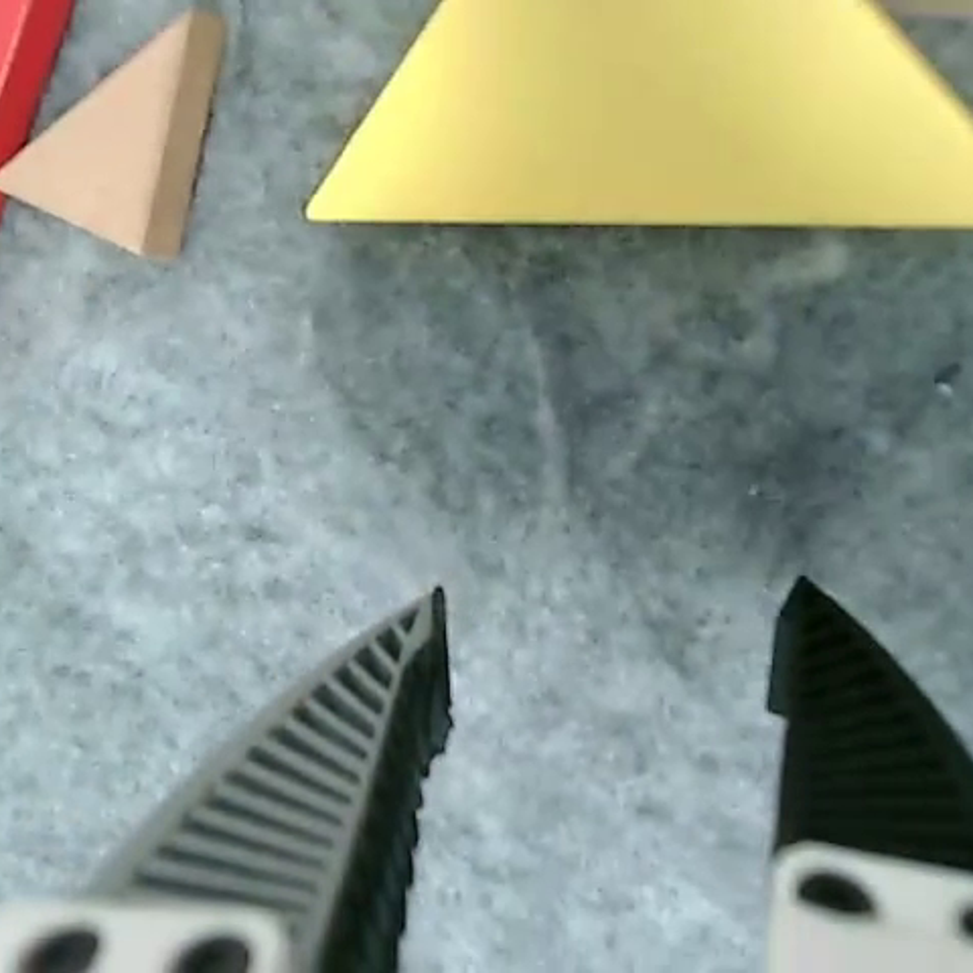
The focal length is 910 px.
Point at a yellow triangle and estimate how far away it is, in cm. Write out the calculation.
Pixel: (661, 112)
Edges: (369, 113), (969, 113)
Span in the image = 969 − 369 = 600 px
True span ≈ 7.7 cm
Distance = focal length × true span / span in the image = 910 × 7.7 / 600 = 11.7 cm
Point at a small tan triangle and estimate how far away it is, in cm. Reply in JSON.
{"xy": [112, 171], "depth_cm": 14.4}
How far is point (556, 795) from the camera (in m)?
0.160
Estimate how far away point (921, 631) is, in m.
0.135
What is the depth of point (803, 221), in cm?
11.7
